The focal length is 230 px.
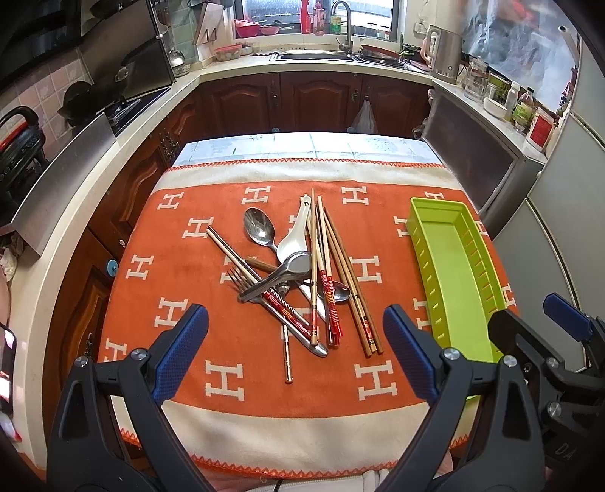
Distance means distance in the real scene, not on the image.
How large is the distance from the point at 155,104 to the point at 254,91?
46.0 centimetres

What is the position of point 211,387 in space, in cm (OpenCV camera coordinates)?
(-9.9, 17.4, 21.7)

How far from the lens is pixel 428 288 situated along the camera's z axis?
27.4 cm

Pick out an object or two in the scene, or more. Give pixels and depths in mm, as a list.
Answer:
- fork (242,278): 304 mm
- white spoon (293,242): 330 mm
- metal spoon (259,229): 340 mm
- stove (125,108): 556 mm
- orange cloth (182,288): 296 mm

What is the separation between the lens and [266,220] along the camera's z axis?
347 millimetres

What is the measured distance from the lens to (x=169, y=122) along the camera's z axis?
615 mm

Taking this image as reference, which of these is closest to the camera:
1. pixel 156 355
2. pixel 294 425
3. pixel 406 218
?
pixel 156 355

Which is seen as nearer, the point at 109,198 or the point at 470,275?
the point at 470,275

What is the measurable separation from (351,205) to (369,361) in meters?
0.251

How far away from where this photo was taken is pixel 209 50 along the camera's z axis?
0.894m

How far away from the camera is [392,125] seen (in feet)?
3.312

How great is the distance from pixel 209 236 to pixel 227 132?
0.853 metres

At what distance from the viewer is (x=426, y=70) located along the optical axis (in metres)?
0.874

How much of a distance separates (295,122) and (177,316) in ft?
3.242

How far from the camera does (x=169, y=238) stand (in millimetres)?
350

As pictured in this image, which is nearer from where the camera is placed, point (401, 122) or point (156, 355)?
point (156, 355)

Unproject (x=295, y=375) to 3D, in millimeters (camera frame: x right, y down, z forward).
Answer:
(-1, 155, 230)

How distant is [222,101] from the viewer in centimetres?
88.6
